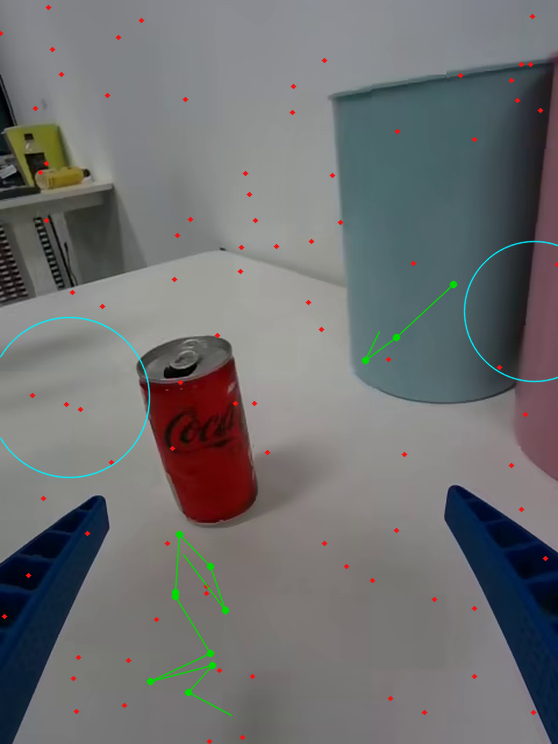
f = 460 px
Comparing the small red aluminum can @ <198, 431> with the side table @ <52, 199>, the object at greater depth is the side table.
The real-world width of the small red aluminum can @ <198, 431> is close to 5 cm.
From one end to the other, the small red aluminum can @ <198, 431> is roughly 11 cm.
